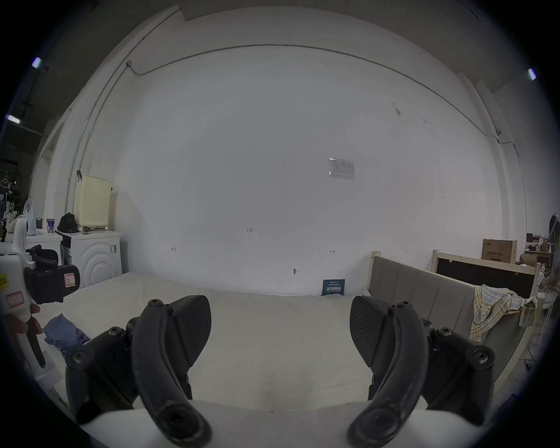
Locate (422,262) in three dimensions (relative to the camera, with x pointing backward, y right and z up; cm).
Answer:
(-118.9, 138.3, -37.5)

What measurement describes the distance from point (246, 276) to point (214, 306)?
358 mm

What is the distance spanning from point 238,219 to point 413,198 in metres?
1.554

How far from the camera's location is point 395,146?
121.0 centimetres

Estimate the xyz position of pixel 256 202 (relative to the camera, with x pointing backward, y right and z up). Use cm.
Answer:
(-118.7, -17.0, 15.6)

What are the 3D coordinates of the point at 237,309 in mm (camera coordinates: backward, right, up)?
(-850, -241, -490)

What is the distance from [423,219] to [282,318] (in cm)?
151.7

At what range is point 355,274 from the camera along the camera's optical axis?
46.52 inches

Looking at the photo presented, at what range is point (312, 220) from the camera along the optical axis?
46.82 inches

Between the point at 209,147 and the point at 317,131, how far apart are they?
0.891m

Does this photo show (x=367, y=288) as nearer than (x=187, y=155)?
Yes

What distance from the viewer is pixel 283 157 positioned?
47.01 inches

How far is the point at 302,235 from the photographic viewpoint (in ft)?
3.890

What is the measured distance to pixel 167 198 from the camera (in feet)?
3.873

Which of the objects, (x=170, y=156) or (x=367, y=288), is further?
(x=170, y=156)

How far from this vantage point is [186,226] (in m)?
1.177

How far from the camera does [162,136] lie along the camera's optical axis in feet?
3.890

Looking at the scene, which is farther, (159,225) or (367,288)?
(159,225)

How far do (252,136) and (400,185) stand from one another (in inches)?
53.10

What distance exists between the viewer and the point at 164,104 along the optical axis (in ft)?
3.892

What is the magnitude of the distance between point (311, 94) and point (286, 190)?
977mm
